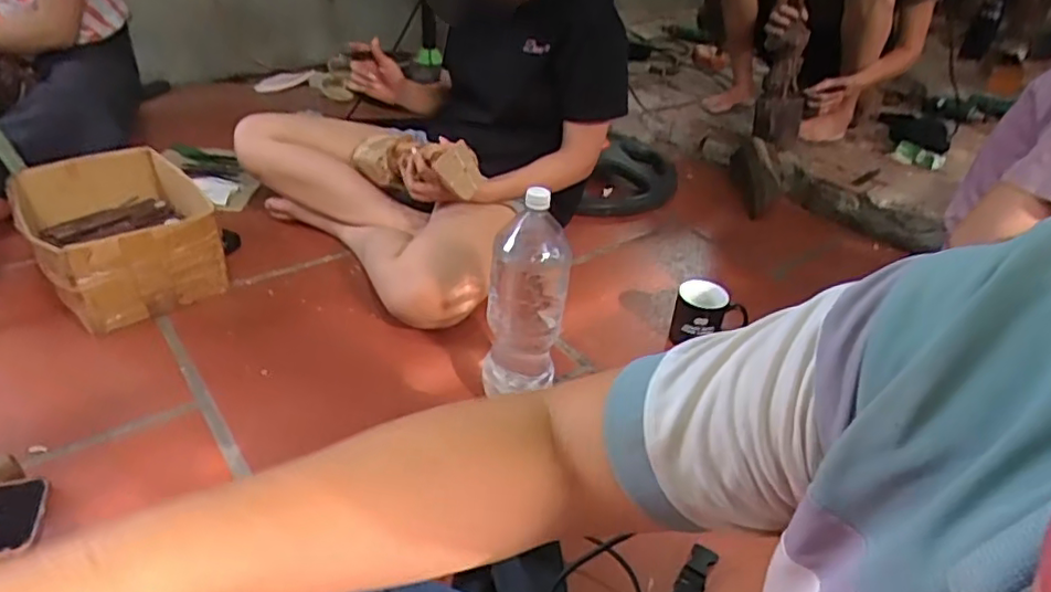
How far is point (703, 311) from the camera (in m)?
1.056
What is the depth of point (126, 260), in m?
1.052
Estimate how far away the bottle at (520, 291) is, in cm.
88.2
